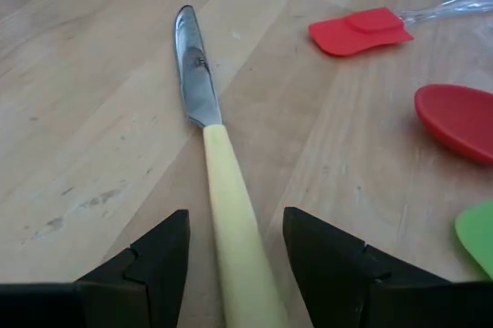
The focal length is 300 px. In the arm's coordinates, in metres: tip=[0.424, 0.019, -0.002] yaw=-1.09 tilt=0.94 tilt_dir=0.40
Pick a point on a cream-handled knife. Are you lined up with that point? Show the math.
Cream-handled knife: pixel (222, 182)
Where the gripper would land if it went straight down: (233, 218)
Offset right in the picture ≈ -0.003 m
Offset up in the picture ≈ 0.013 m
Picture right, in the arm's axes = (cos(yaw), sin(yaw)) = (cos(-1.09), sin(-1.09)) = (0.462, -0.887)
Picture up, in the arm's axes = (-sin(yaw), cos(yaw)) = (0.887, 0.462)
Move = offset right × picture right + offset up × picture up = -0.003 × (0.462, -0.887) + 0.013 × (0.887, 0.462) = (0.010, 0.009) m
Target = tip + move = (0.424, 0.019) + (0.010, 0.009) = (0.434, 0.028) m
Distance to move = √(0.010² + 0.009²) = 0.013 m
Lined up (within 0.02 m)? 0.013 < 0.02, so yes
